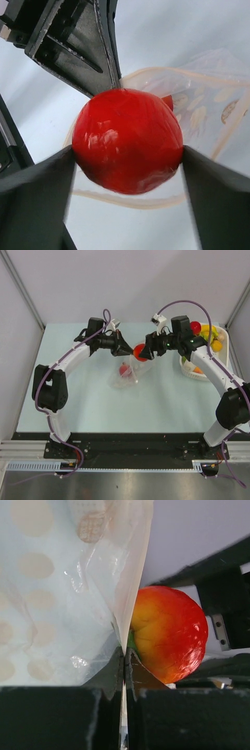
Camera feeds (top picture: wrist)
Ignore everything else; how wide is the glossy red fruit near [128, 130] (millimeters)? Best guess: 71 mm.
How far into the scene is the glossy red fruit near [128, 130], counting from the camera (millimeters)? Depth: 113 mm.
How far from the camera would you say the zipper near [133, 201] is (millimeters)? Approximately 389 mm.
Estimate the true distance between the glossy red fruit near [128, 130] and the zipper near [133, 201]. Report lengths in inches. They're about 12.2 in apart.
